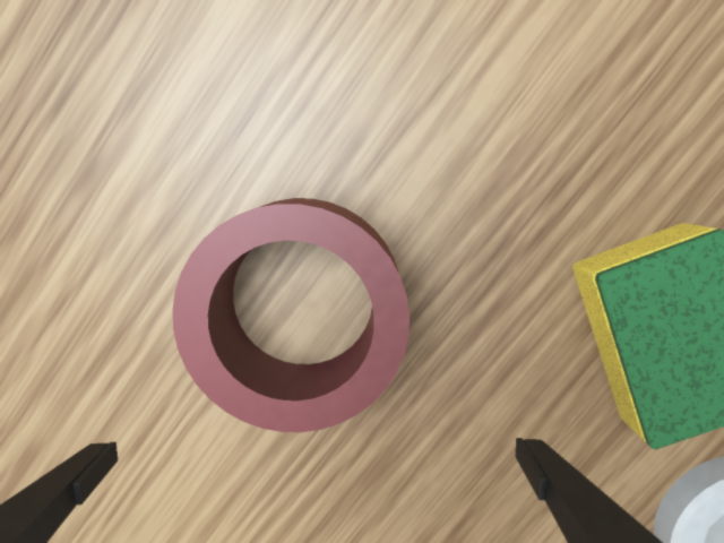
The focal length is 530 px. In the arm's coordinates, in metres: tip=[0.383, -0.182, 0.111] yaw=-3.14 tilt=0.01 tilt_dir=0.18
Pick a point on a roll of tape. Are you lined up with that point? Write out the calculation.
Roll of tape: pixel (265, 376)
Going straight down, the gripper lands at: (343, 292)
Offset right in the picture ≈ -0.039 m
Offset up in the picture ≈ -0.038 m
Picture right, in the arm's axes = (cos(yaw), sin(yaw)) = (cos(-3.14), sin(-3.14)) = (-1.000, -0.002)
Picture up, in the arm's axes = (-sin(yaw), cos(yaw)) = (0.002, -1.000)
Move = offset right * picture right + offset up * picture up = -0.039 * (-1.000, -0.002) + (-0.038) * (0.002, -1.000) = (0.039, 0.038) m
New position = tip + move = (0.383, -0.182) + (0.039, 0.038) = (0.422, -0.144) m
Distance to move = sqrt(0.039^2 + 0.038^2) = 0.054 m
Lined up (within 0.02 m)? 0.054 >= 0.02, so no
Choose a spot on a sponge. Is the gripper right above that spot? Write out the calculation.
Sponge: pixel (661, 329)
Going straight down, the gripper lands at: (343, 292)
Offset right in the picture ≈ 0.154 m
Offset up in the picture ≈ -0.010 m
Picture right, in the arm's axes = (cos(yaw), sin(yaw)) = (cos(-3.14), sin(-3.14)) = (-1.000, -0.002)
Picture up, in the arm's axes = (-sin(yaw), cos(yaw)) = (0.002, -1.000)
Move = offset right * picture right + offset up * picture up = 0.154 * (-1.000, -0.002) + (-0.010) * (0.002, -1.000) = (-0.154, 0.010) m
New position = tip + move = (0.383, -0.182) + (-0.154, 0.010) = (0.229, -0.172) m
Distance to move = sqrt((-0.154)^2 + 0.010^2) = 0.154 m
Lined up (within 0.02 m)? 0.154 >= 0.02, so no
